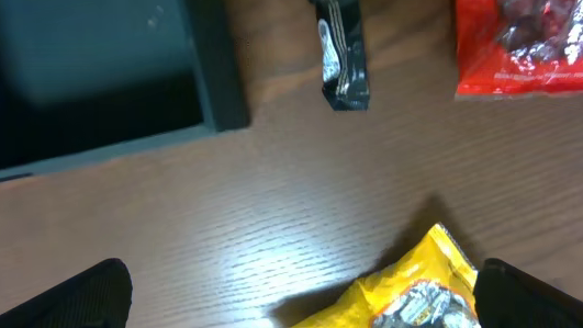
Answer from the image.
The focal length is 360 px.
[request] I'm trying to figure out if point (392, 2) or point (38, 123) is closer to the camera. Which?
[reply] Point (392, 2).
[request] Compute the depth of point (127, 189) in camera coordinates. In mm, please.
[reply] 275 millimeters.
[request] Now determine: point (571, 327) or point (533, 71), which is farther from the camera?
[reply] Point (533, 71).
[request] depth of point (371, 221)
In mm, please.
[reply] 257 millimeters.
